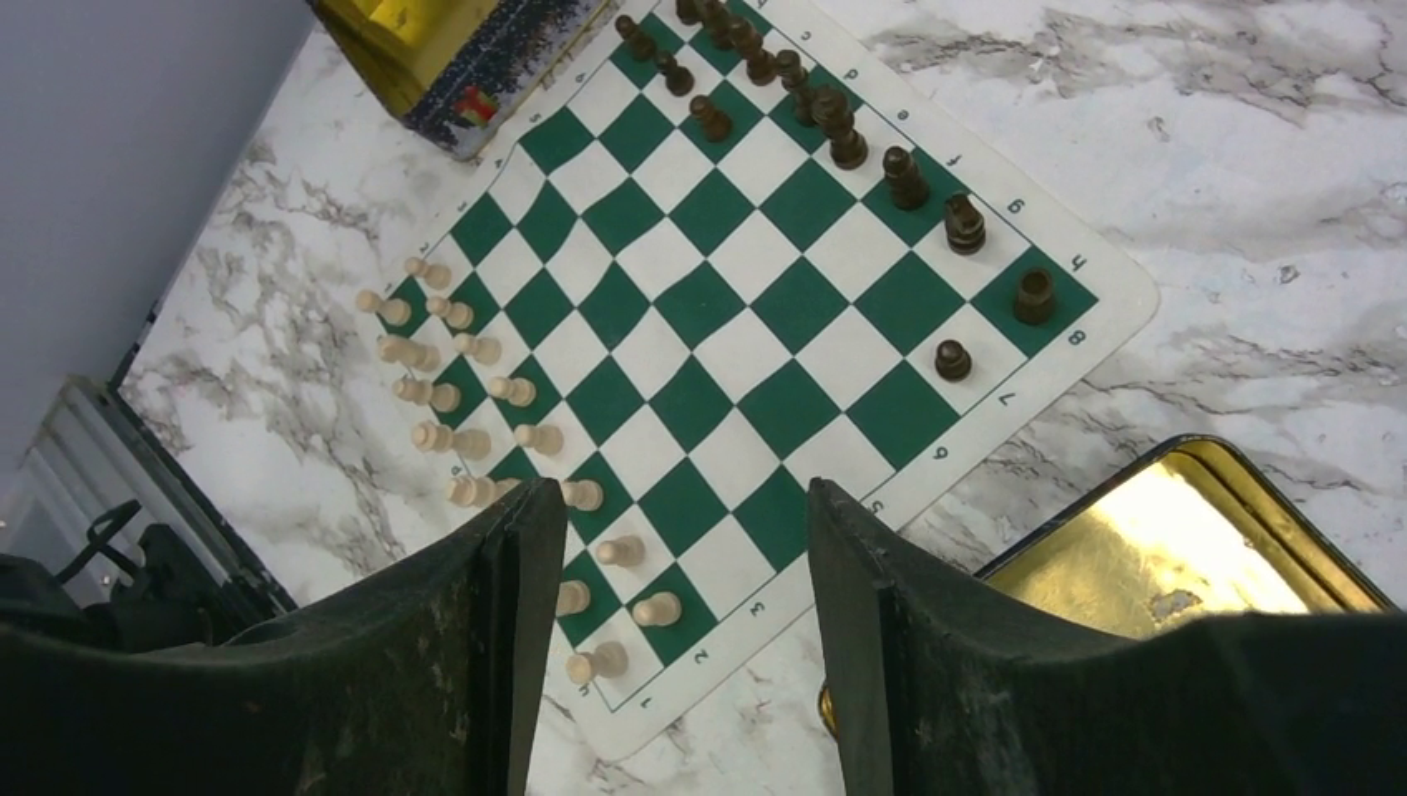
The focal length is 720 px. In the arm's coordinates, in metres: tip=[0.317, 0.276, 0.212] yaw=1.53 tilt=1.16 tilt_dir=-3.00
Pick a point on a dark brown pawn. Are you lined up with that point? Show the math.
Dark brown pawn: at (833, 115)
Spot straight below the gripper: (864, 540)
Gap right in the image ≈ 0.009 m, after correcting for the viewing angle (in raw pixels, the point is left of the landing spot)
Gap up in the image ≈ 0.181 m
Image right, in the arm's axes = (cos(yaw), sin(yaw)) = (cos(1.53), sin(1.53)) = (0.041, 0.999)
Image up, in the arm's axes = (-sin(yaw), cos(yaw)) = (-0.999, 0.041)
Move = gap right × image right + gap up × image up = 0.009 × (0.041, 0.999) + 0.181 × (-0.999, 0.041) = (-0.180, 0.016) m
New position = tip + move = (0.317, 0.276) + (-0.180, 0.016) = (0.137, 0.292) m
Length of the move = √((-0.180)² + 0.016²) = 0.181 m
Lined up (within 0.02 m)? 0.181 ≥ 0.02, so no
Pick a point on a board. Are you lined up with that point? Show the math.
Board: at (715, 297)
Spot straight below the gripper: (864, 540)
Gap right in the image ≈ -0.067 m
Gap up in the image ≈ 0.125 m
Image right, in the arm's axes = (cos(yaw), sin(yaw)) = (cos(1.53), sin(1.53)) = (0.041, 0.999)
Image up, in the arm's axes = (-sin(yaw), cos(yaw)) = (-0.999, 0.041)
Move = gap right × image right + gap up × image up = -0.067 × (0.041, 0.999) + 0.125 × (-0.999, 0.041) = (-0.128, -0.062) m
New position = tip + move = (0.317, 0.276) + (-0.128, -0.062) = (0.189, 0.214) m
Length of the move = √((-0.128)² + (-0.062)²) = 0.142 m
Lined up (within 0.02 m)? 0.142 ≥ 0.02, so no
